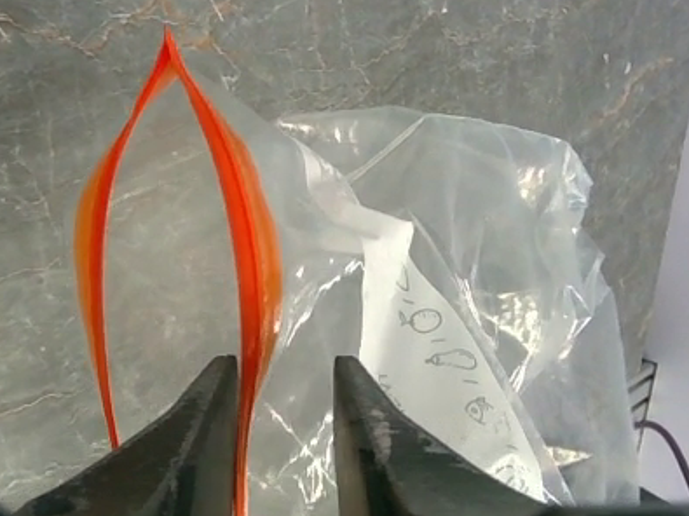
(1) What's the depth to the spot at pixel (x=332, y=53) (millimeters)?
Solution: Roughly 325 mm from the viewpoint.
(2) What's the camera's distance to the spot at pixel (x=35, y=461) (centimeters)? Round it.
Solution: Approximately 25 cm.
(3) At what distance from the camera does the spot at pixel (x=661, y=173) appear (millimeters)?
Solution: Looks like 707 mm.
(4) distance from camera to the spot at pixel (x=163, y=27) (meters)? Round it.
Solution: 0.26 m.
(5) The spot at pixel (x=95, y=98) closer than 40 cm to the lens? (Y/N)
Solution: Y.
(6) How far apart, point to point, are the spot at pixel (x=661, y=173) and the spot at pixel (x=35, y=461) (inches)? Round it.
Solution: approx 26 in
